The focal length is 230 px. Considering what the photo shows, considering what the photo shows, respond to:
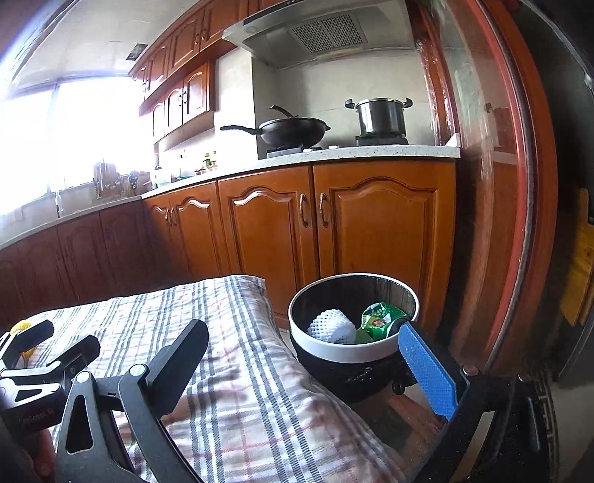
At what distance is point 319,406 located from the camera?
0.614ft

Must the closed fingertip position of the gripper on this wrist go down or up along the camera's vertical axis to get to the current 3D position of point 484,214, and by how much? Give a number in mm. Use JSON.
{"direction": "up", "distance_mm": 141}

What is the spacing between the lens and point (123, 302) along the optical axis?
1.361 feet

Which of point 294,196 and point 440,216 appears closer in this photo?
point 440,216

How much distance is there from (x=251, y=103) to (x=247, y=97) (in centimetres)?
5.8

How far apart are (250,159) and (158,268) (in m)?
1.03

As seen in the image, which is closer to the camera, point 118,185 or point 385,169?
point 385,169

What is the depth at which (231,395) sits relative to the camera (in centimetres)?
20.6

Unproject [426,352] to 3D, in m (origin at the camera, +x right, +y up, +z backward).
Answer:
(0.050, -0.039, -0.076)

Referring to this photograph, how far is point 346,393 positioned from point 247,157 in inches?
47.47

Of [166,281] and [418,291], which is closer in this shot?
[418,291]

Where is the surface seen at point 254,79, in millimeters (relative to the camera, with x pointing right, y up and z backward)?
(-268, 995, -1000)

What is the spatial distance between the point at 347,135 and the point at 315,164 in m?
0.60

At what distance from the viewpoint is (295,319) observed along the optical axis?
341 millimetres

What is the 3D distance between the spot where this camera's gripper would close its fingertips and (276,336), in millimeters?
204

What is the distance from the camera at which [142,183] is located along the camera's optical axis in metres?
1.58

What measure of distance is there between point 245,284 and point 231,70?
1.35m

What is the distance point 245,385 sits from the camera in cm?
22.2

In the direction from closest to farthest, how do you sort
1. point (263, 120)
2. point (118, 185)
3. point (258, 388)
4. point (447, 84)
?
1. point (258, 388)
2. point (447, 84)
3. point (263, 120)
4. point (118, 185)

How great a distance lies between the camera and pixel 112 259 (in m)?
1.16

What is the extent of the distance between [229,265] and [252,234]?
0.23 m

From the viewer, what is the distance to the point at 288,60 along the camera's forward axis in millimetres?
1042

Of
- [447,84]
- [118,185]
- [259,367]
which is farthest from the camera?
[118,185]

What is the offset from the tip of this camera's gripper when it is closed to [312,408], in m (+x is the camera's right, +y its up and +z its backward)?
(0.009, -0.110, -0.053)

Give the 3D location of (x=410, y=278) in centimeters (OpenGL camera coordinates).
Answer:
(34.7, -7.4, -66.9)

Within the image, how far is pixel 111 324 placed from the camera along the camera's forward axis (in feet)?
1.09

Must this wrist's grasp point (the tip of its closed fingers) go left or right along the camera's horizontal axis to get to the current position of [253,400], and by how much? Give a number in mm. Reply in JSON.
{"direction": "left", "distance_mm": 52}
